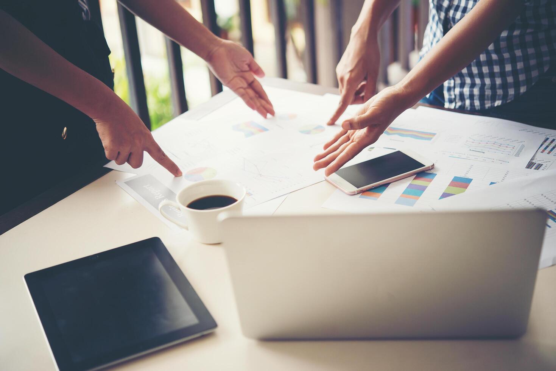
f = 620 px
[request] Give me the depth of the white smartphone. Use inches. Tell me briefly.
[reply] The white smartphone sits 36.9 in from the camera.
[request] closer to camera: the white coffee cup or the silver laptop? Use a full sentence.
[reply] The nearer to the camera, of the white coffee cup and the silver laptop, is the silver laptop.
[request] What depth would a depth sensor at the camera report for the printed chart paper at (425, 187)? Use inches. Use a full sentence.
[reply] The printed chart paper at (425, 187) lies at roughly 35.4 in from the camera.
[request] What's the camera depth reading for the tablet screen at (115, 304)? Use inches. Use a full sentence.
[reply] The camera sees the tablet screen at (115, 304) at a depth of 28.1 in.
